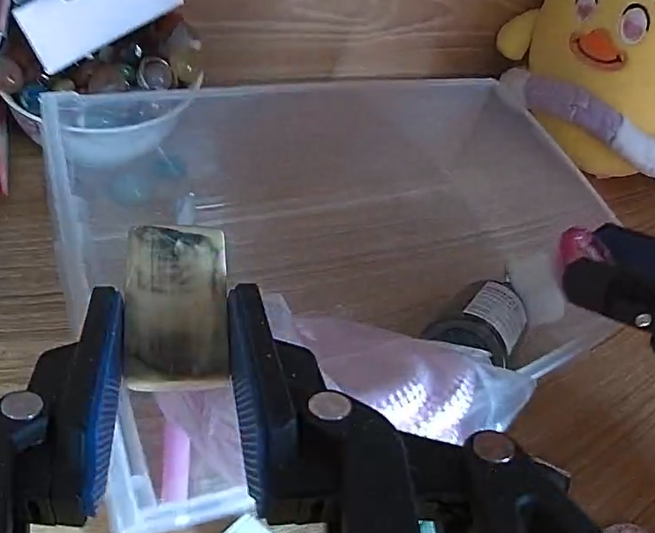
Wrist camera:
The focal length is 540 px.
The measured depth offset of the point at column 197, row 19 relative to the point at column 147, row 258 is 17.6 cm.
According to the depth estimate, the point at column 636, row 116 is 33.5 cm from the camera.
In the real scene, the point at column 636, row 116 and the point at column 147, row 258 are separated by 35.4 cm, point to point.
